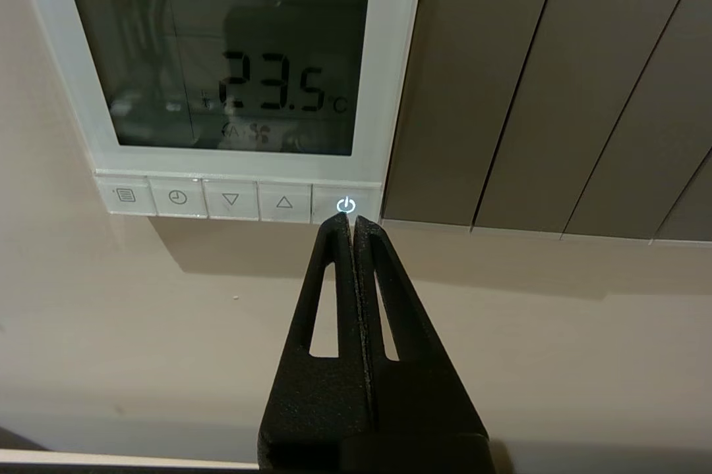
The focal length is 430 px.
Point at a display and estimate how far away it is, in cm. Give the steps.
Location: (229, 73)
Endpoints: (99, 77), (358, 77)
Span in the image = 358 - 99 = 259 px
Physical span ≈ 6.5 cm
Distance = focal length · physical span / span in the image = 430 · 6.5 / 259 = 10.8 cm
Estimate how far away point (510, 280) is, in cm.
17.5
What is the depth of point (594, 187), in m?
0.123
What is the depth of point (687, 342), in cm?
20.0
